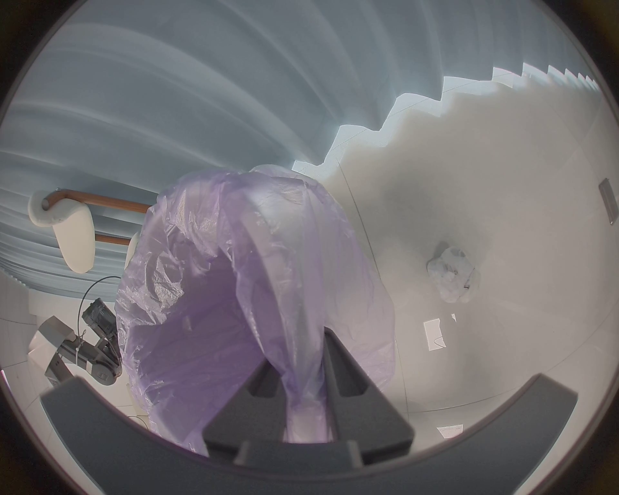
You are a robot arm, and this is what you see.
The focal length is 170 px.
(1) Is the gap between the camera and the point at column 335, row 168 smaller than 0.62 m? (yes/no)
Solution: yes
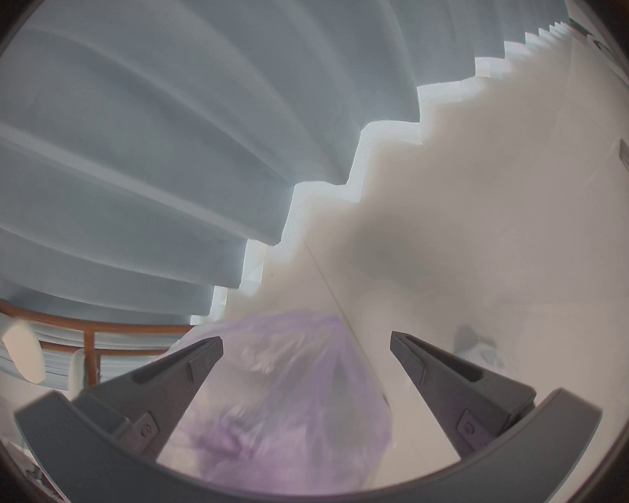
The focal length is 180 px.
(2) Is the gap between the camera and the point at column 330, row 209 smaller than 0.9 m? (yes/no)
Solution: yes
